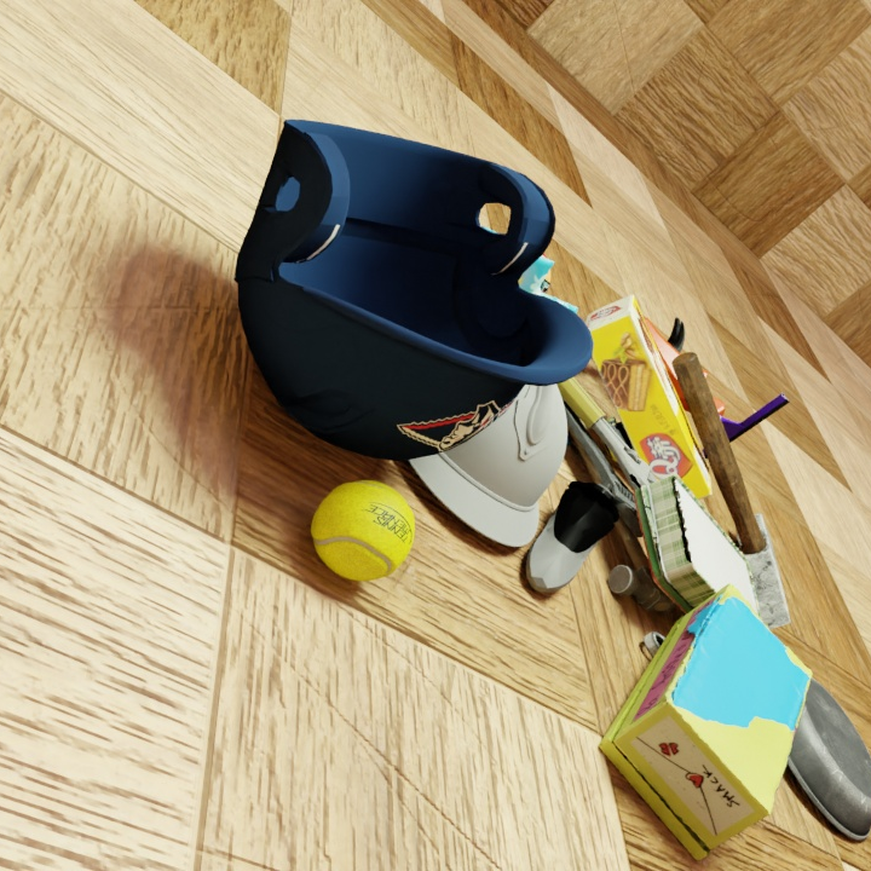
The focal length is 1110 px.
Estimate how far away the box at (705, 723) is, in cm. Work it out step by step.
Edges: (638, 793), (791, 651)
Real size across the view ≈ 17.3 cm
Apparent size = √((791 - 638)² + (793 - 651)²) = 209 px
Depth = focal length · real size / apparent size = 1110 · 17.3 / 209 = 91.9 cm
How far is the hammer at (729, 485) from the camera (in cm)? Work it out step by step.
Edges: (685, 353), (783, 626)
Real size across the view ≈ 33.3 cm
Apparent size = √((783 - 685)² + (626 - 353)²) = 290 px
Depth = focal length · real size / apparent size = 1110 · 33.3 / 290 = 127.5 cm
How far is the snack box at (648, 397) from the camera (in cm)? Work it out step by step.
Edges: (608, 304), (700, 498)
Real size across the view ≈ 24.5 cm
Apparent size = √((700 - 608)² + (498 - 304)²) = 215 px
Depth = focal length · real size / apparent size = 1110 · 24.5 / 215 = 126.5 cm
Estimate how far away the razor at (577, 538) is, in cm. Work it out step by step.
Edges: (602, 487), (536, 592)
Real size across the view ≈ 10.9 cm
Apparent size = √((602 - 536)² + (592 - 487)²) = 124 px
Depth = focal length · real size / apparent size = 1110 · 10.9 / 124 = 97.6 cm
